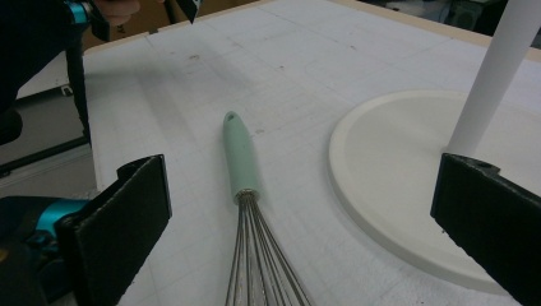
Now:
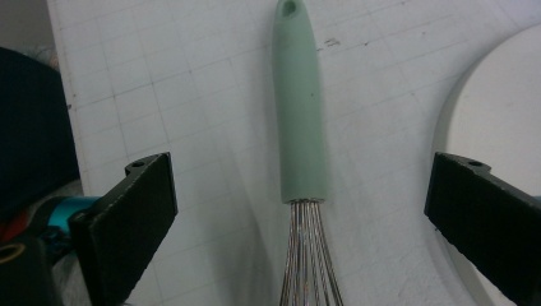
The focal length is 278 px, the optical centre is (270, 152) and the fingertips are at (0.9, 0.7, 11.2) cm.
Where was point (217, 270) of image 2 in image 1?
[196, 262]
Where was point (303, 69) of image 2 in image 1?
[238, 137]
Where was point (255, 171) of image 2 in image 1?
[219, 200]
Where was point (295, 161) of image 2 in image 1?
[237, 176]
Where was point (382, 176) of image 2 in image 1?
[299, 187]
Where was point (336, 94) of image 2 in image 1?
[264, 154]
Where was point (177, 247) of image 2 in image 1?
[168, 254]
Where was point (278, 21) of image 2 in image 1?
[225, 123]
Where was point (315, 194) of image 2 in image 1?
[250, 187]
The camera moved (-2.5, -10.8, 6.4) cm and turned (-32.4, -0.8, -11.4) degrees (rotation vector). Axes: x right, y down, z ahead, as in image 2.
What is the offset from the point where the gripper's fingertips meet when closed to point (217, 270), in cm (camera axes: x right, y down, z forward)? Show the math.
In image 1: (196, 262)
Lens distortion: small
Corrected for the turn = (196, 262) rotated by (32.4, 0.8, 11.4) degrees = (199, 84)
Disparity in y = 84 - 270 = -186 px
Pixels from centre = 84 - 152 = -68 px
Depth = (focal length · move down - pixels from centre · move ahead) / disparity = (278 · (-10.8) - (-68) · 6.4) / (-186) = (-3002.4 - (-435.2)) / (-186) = -2567.2 / (-186) = 13.8 cm
Right of the camera = (x - centre x) · depth / focal length = (217 - 270) · 13.8 / 278 = -2.6 cm
Down from the camera = (y - centre y) · depth / focal length = (270 - 152) · 13.8 / 278 = 5.9 cm
Offset = (right, down, depth) - fingertips = (-2.6, 5.9, 13.8) - (0.9, 0.7, 11.2) = (-3.5, 5.2, 2.6) cm
Between the fingers? no
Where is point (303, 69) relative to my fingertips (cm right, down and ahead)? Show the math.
In image 1: (238, 137)
Lens distortion: small
Corrected for the turn = (238, 137) rotated by (32.4, 0.8, 11.4) degrees = (258, -53)
Disparity in y = -53 - 69 = -122 px
Pixels from centre = -53 - 152 = -205 px
Depth = (focal length · move down - pixels from centre · move ahead) / disparity = (278 · (-10.8) - (-205) · 6.4) / (-122) = (-3002.4 - (-1312)) / (-122) = -1690.4 / (-122) = 13.9 cm
Right of the camera = (x - centre x) · depth / focal length = (303 - 270) · 13.9 / 278 = 1.6 cm
Down from the camera = (y - centre y) · depth / focal length = (69 - 152) · 13.9 / 278 = -4.2 cm
Offset = (right, down, depth) - fingertips = (1.6, -4.2, 13.9) - (0.9, 0.7, 11.2) = (0.7, -4.9, 2.7) cm
Between the fingers? no
